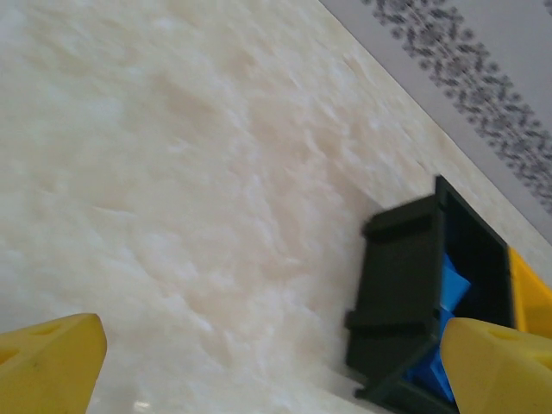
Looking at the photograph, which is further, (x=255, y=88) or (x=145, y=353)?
(x=255, y=88)

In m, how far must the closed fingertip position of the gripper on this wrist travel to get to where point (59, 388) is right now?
0.052

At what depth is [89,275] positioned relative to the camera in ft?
0.582

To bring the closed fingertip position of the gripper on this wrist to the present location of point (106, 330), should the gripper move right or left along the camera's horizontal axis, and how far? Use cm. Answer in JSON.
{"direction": "left", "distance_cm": 8.6}

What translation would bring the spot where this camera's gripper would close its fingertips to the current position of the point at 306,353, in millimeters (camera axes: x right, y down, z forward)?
(25, 69, 150)

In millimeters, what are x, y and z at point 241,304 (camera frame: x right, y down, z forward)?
(-19, 63, 225)

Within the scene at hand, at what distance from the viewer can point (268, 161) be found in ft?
0.923

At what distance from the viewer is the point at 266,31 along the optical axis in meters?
0.336

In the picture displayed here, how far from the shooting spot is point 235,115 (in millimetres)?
276

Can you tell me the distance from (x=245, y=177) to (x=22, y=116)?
0.142 m

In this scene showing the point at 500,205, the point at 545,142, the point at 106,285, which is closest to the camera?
the point at 106,285

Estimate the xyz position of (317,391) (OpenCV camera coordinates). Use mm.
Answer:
(34, 129, 239)

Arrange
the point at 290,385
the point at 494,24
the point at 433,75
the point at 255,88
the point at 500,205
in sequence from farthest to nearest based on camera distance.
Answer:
the point at 500,205
the point at 433,75
the point at 494,24
the point at 255,88
the point at 290,385

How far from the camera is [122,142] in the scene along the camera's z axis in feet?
0.694

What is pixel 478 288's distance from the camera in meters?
0.317

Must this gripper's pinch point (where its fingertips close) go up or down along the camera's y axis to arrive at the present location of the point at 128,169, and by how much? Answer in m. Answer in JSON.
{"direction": "up", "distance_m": 0.059}

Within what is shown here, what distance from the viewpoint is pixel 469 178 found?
1.723ft

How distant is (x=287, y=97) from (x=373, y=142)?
0.409 feet

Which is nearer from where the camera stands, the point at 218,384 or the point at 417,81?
the point at 218,384

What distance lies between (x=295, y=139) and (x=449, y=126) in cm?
33.1

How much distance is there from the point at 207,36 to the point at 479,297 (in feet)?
1.104

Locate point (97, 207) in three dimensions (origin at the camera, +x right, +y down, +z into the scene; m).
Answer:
(-0.097, -0.001, 0.191)

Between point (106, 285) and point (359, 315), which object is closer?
point (106, 285)

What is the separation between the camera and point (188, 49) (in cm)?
26.8

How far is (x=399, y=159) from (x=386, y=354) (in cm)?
25.5

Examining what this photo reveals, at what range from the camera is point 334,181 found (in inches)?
12.74

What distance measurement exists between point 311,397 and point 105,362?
0.140 metres
